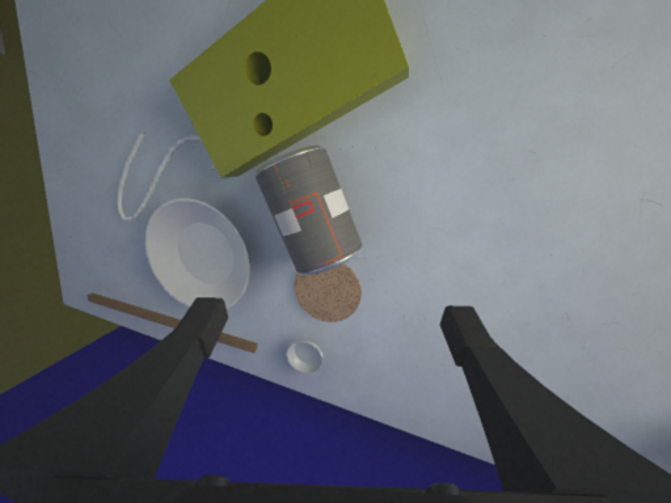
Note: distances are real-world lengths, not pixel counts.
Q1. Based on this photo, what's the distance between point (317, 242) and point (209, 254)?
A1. 19.2 cm.

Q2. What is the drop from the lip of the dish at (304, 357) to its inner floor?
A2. 1.1 cm.

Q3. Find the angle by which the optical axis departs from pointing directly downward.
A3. 22°.

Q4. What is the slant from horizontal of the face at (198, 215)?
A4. 31°.

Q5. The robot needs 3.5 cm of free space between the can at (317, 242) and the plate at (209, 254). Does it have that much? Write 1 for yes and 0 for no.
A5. 1

